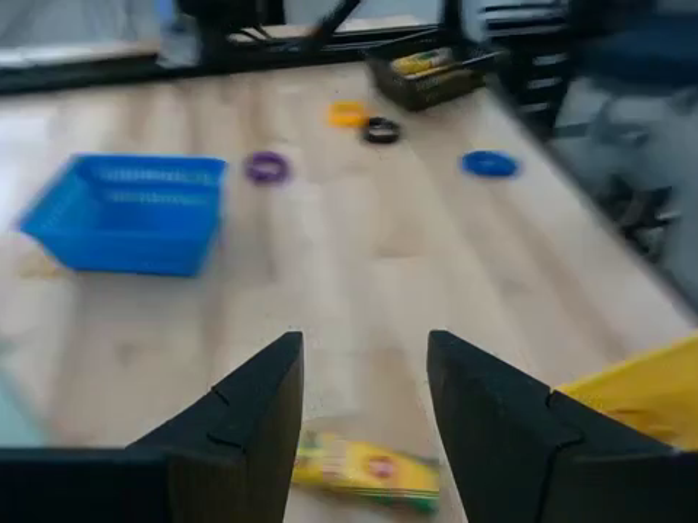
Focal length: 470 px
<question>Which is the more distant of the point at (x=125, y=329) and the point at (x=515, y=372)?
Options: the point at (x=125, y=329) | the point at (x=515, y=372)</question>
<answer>the point at (x=125, y=329)</answer>
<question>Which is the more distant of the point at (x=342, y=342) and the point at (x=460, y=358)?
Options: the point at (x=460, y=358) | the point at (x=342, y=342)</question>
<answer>the point at (x=342, y=342)</answer>
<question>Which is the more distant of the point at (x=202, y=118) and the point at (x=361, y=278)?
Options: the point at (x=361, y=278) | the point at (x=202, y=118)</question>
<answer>the point at (x=202, y=118)</answer>
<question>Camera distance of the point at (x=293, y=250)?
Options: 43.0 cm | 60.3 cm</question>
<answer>43.0 cm</answer>
